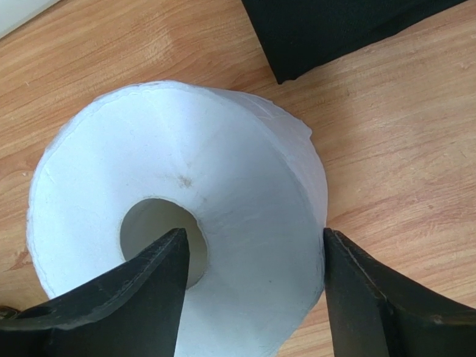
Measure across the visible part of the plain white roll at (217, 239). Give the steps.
Real span ≈ 10.7 cm
Opposite edges: (62, 126), (311, 309)
Apparent span = √((311 - 62)² + (309 - 126)²) = 309 px
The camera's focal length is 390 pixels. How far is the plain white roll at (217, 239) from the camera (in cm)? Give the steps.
Distance from the camera = focal length · real span / apparent span = 390 · 10.7 / 309 = 13.5 cm
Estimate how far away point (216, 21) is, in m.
0.219
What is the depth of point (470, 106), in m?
0.202
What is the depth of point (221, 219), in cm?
13.3
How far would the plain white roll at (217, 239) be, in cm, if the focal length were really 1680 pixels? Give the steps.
Distance from the camera = focal length · real span / apparent span = 1680 · 10.7 / 309 = 58.2 cm
